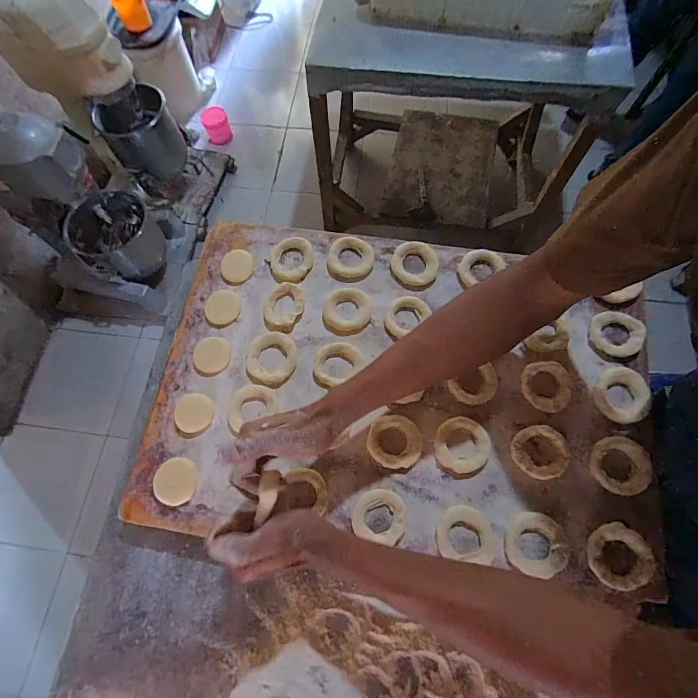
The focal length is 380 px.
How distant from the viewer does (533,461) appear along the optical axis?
441 mm

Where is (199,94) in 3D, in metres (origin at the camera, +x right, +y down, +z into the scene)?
(-0.819, -1.394, 2.055)

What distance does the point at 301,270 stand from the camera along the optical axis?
1.745ft

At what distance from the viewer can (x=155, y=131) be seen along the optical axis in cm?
152.9

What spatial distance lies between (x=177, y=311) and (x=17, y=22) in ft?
3.218

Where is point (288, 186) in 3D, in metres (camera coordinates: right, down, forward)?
(-0.286, -0.768, 1.769)

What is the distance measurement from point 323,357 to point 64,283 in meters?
1.492

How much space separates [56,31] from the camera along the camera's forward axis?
116.3 centimetres

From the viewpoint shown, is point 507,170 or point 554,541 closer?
point 554,541

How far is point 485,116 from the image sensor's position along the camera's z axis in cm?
179.9

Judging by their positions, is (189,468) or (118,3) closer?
(189,468)

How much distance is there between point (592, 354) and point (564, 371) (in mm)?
50

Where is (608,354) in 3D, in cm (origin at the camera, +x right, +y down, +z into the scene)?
(33.5, 0.7, 48.4)

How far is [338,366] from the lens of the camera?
488 millimetres

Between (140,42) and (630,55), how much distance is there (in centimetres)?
208.6

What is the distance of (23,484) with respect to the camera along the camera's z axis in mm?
1439

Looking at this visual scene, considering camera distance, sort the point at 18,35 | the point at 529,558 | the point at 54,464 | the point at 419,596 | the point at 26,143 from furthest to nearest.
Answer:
the point at 54,464, the point at 18,35, the point at 26,143, the point at 529,558, the point at 419,596

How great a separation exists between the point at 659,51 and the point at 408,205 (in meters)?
0.863

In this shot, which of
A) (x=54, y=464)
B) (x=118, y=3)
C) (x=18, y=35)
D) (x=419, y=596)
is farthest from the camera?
(x=118, y=3)

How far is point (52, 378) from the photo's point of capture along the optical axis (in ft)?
5.015

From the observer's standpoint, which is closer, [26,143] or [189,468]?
[189,468]

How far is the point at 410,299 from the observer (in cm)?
51.3

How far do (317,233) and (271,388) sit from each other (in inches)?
9.40
